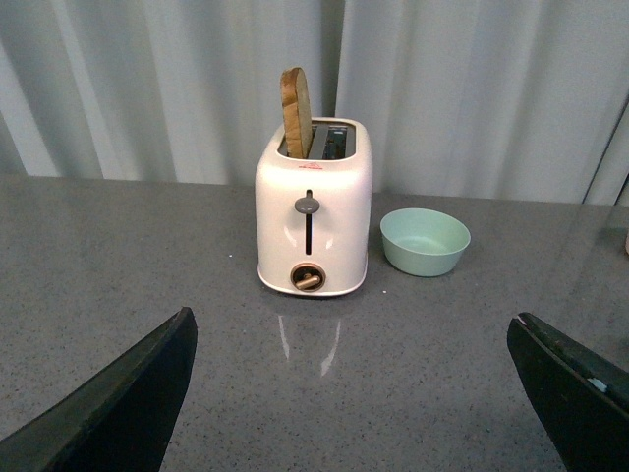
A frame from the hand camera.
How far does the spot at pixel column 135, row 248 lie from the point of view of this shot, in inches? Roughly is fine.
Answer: 22 in
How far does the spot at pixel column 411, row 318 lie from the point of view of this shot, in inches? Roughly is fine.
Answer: 18 in
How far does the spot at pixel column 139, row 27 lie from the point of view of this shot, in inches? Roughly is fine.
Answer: 24 in
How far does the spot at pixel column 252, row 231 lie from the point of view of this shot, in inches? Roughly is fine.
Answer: 24 in
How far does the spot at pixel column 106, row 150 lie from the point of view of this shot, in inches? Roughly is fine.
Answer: 28 in
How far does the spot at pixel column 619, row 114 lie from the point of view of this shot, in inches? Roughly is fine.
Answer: 25 in
